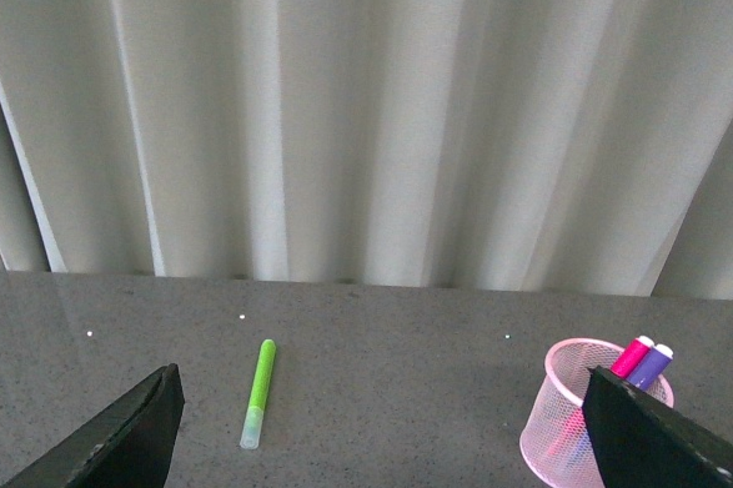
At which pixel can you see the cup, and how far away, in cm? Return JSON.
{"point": [565, 427], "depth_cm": 37.9}

